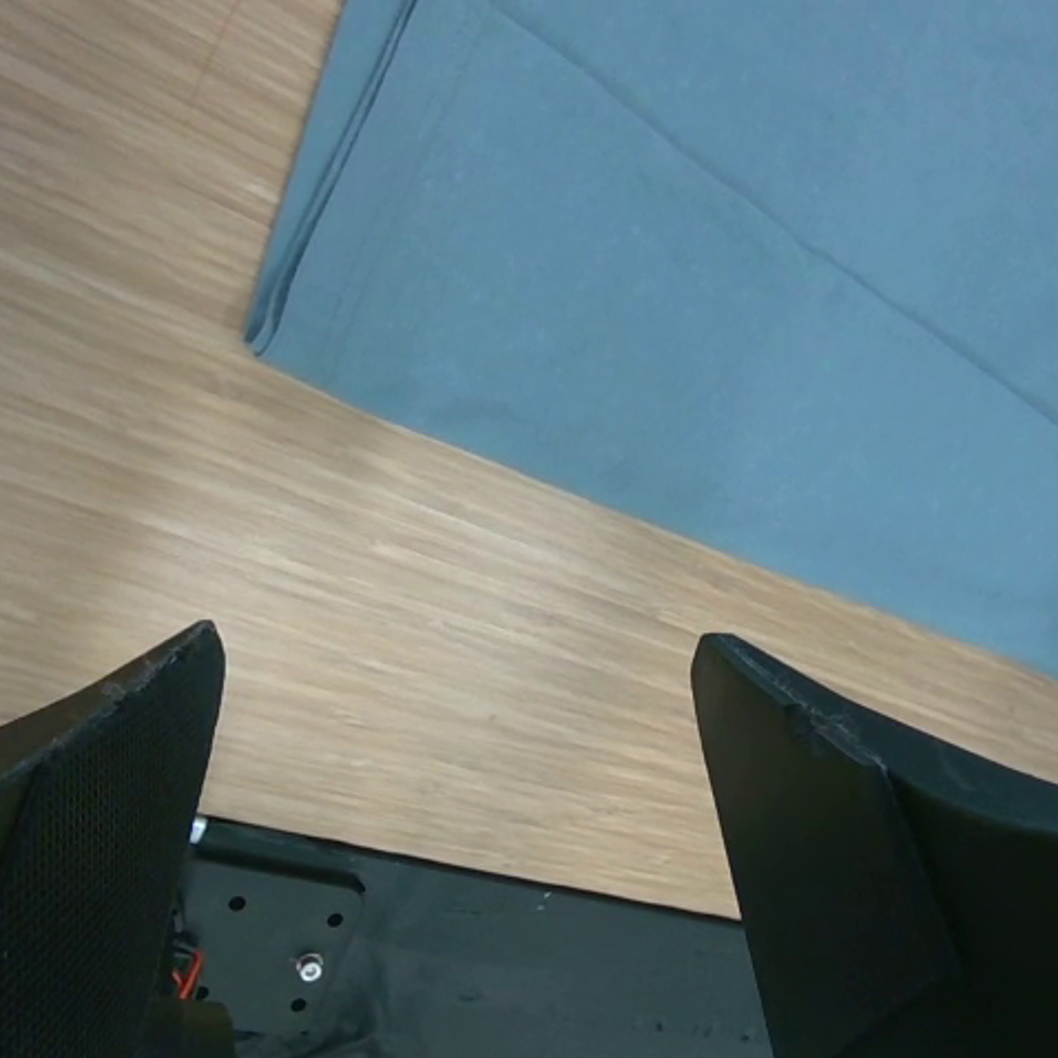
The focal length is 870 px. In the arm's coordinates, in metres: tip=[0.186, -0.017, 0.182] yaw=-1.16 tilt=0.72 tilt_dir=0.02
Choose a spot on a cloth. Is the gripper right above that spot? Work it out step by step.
Cloth: at (815, 286)
Spot straight below the gripper: (315, 484)
Error right in the picture: about 0.203 m
Error up in the picture: about 0.072 m
Picture right, in the arm's axes = (cos(yaw), sin(yaw)) = (cos(-1.16), sin(-1.16)) = (0.399, -0.917)
Picture up, in the arm's axes = (-sin(yaw), cos(yaw)) = (0.917, 0.399)
Move = error right * picture right + error up * picture up = 0.203 * (0.399, -0.917) + 0.072 * (0.917, 0.399) = (0.147, -0.157) m
Goal = tip + move = (0.186, -0.017) + (0.147, -0.157) = (0.333, -0.174) m
Length of the move = sqrt(0.147^2 + (-0.157)^2) = 0.215 m
Lined up (within 0.02 m)? 0.215 >= 0.02, so no
